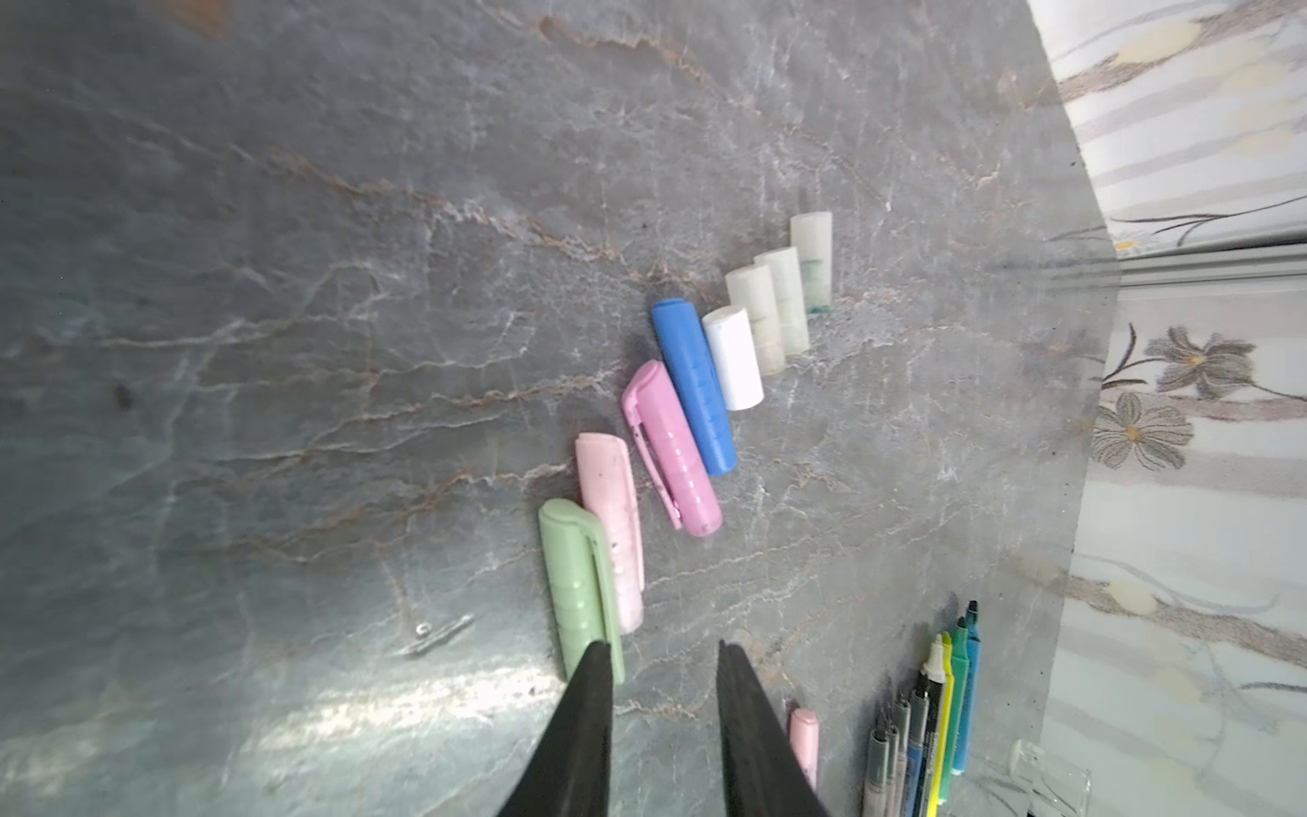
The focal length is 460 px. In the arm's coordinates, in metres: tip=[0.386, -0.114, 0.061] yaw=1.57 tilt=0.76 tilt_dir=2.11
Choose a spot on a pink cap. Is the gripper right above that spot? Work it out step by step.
Pink cap: pixel (601, 449)
Where the gripper would land: (574, 592)
Gap right in the picture: about 0.010 m
Gap up in the picture: about 0.035 m
Picture right, in the arm's axes = (cos(yaw), sin(yaw)) = (cos(1.57), sin(1.57)) = (0.001, 1.000)
Picture up, in the arm's axes = (-sin(yaw), cos(yaw)) = (-1.000, 0.001)
Move = gap right * picture right + gap up * picture up = 0.010 * (0.001, 1.000) + 0.035 * (-1.000, 0.001) = (-0.035, 0.010) m
New position = tip + move = (0.386, -0.114) + (-0.035, 0.010) = (0.351, -0.104) m
Distance to move = sqrt((-0.035)^2 + 0.010^2) = 0.036 m
Lined up (within 0.02 m)? 0.036 >= 0.02, so no
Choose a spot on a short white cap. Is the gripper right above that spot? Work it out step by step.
Short white cap: pixel (728, 333)
Where the gripper would land: (574, 592)
Gap right in the picture: about 0.057 m
Gap up in the picture: about 0.066 m
Picture right, in the arm's axes = (cos(yaw), sin(yaw)) = (cos(1.57), sin(1.57)) = (0.001, 1.000)
Picture up, in the arm's axes = (-sin(yaw), cos(yaw)) = (-1.000, 0.001)
Move = gap right * picture right + gap up * picture up = 0.057 * (0.001, 1.000) + 0.066 * (-1.000, 0.001) = (-0.066, 0.057) m
New position = tip + move = (0.386, -0.114) + (-0.066, 0.057) = (0.320, -0.057) m
Distance to move = sqrt((-0.066)^2 + 0.057^2) = 0.087 m
Lined up (within 0.02 m)? 0.087 >= 0.02, so no
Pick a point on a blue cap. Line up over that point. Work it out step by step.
Blue cap: pixel (678, 327)
Where the gripper would land: (574, 592)
Gap right in the picture: about 0.037 m
Gap up in the picture: about 0.067 m
Picture right, in the arm's axes = (cos(yaw), sin(yaw)) = (cos(1.57), sin(1.57)) = (0.001, 1.000)
Picture up, in the arm's axes = (-sin(yaw), cos(yaw)) = (-1.000, 0.001)
Move = gap right * picture right + gap up * picture up = 0.037 * (0.001, 1.000) + 0.067 * (-1.000, 0.001) = (-0.067, 0.037) m
New position = tip + move = (0.386, -0.114) + (-0.067, 0.037) = (0.319, -0.077) m
Distance to move = sqrt((-0.067)^2 + 0.037^2) = 0.077 m
Lined up to begin with (within 0.02 m)? 0.077 >= 0.02, so no
